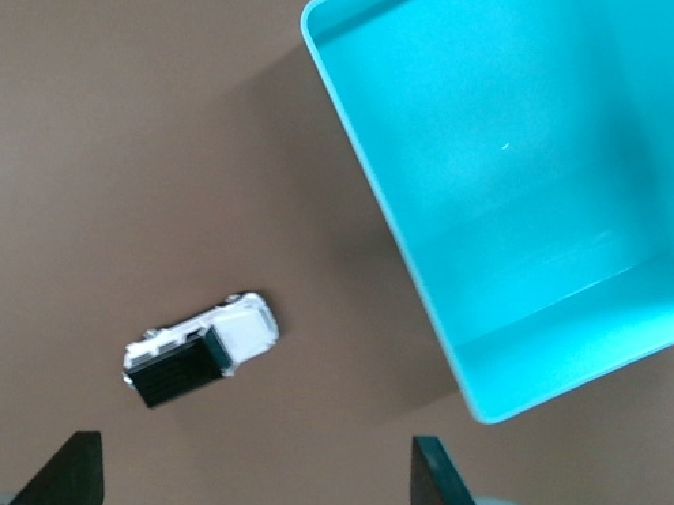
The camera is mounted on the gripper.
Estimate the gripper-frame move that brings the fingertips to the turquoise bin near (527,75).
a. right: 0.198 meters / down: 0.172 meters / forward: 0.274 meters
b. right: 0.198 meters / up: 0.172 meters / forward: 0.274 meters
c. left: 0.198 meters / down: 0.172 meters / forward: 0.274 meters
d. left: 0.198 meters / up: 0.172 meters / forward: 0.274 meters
b.

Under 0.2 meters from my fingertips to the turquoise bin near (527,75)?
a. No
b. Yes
a.

